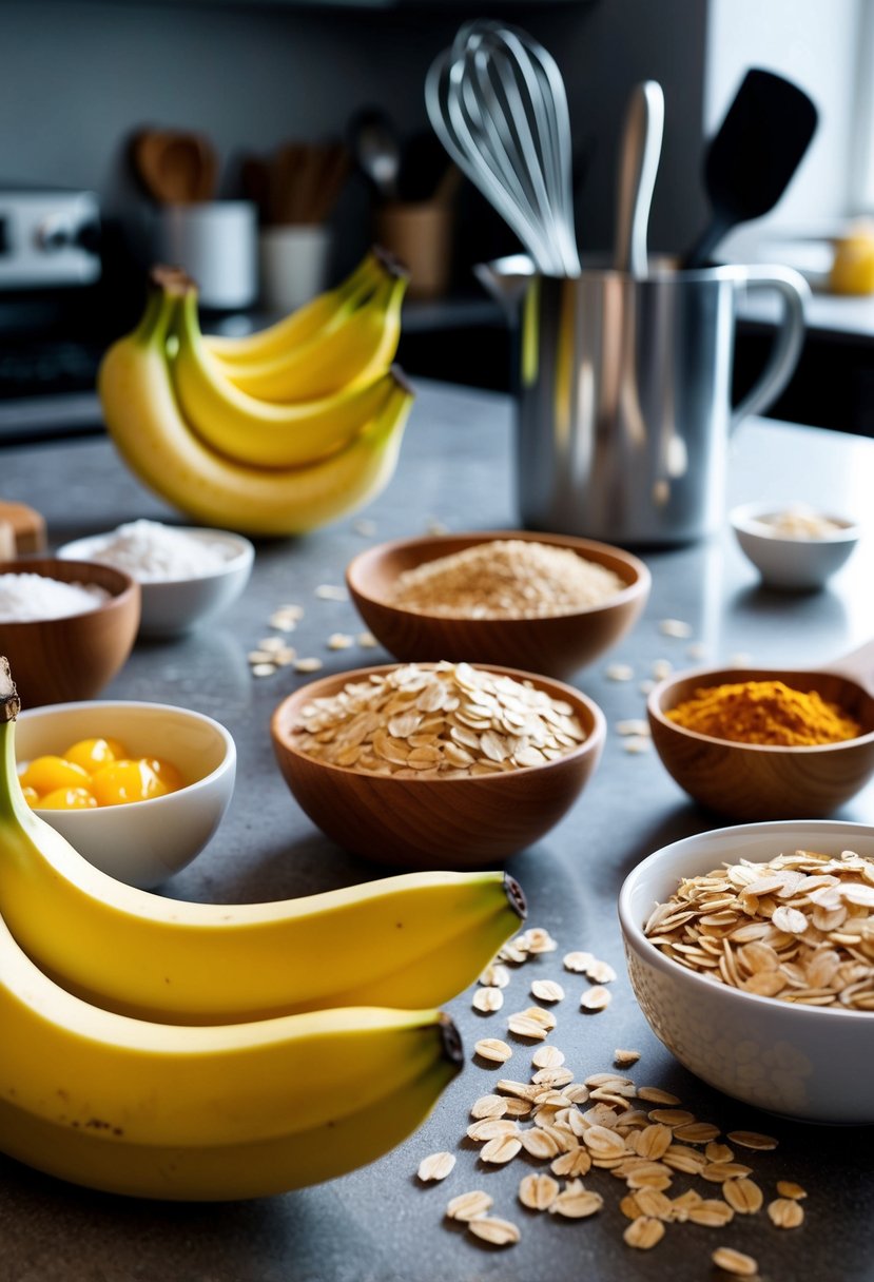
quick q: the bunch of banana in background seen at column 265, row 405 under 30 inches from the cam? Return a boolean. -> False
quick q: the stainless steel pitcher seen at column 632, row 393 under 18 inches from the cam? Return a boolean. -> False
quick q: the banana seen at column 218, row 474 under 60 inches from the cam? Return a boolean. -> True
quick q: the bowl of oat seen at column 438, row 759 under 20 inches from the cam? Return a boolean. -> False
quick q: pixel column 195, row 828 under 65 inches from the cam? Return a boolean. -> True
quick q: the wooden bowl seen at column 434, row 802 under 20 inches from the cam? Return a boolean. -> False
